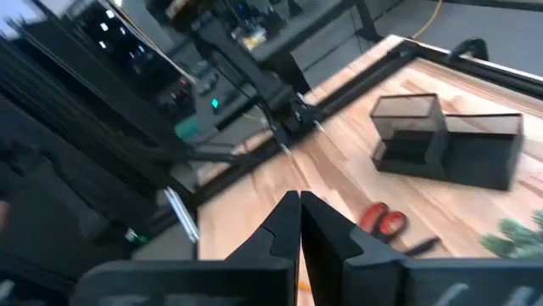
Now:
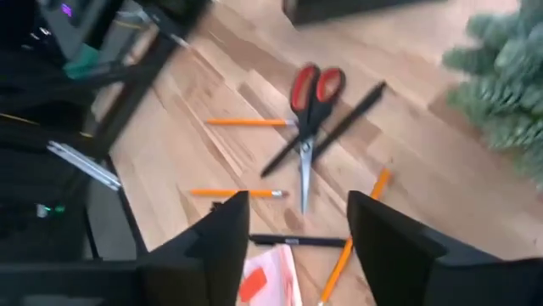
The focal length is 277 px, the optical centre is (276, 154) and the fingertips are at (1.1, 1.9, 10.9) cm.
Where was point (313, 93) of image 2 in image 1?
[378, 224]
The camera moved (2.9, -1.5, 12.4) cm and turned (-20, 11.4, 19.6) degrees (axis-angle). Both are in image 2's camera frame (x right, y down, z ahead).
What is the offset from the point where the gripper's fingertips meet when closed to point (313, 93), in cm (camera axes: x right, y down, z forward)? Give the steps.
In image 1: (378, 224)
Lens distortion: small
Without the rotation = (378, 224) rotated by (20, -11.4, -19.6) degrees = (319, 99)
Shift in x = 319 - 313 = 6 px, too small to triangulate
Depth by eye: about 35.1 cm
Right of the camera = (x - centre x) * depth / focal length = (313 - 276) * 35.1 / 277 = 4.7 cm
Down from the camera = (y - centre y) * depth / focal length = (93 - 154) * 35.1 / 277 = -7.7 cm
From the fingertips = (right, down, depth) - fingertips = (4.7, -7.7, 35.1) - (1.1, 1.9, 10.9) = (3.6, -9.6, 24.2) cm
Between the fingers? no
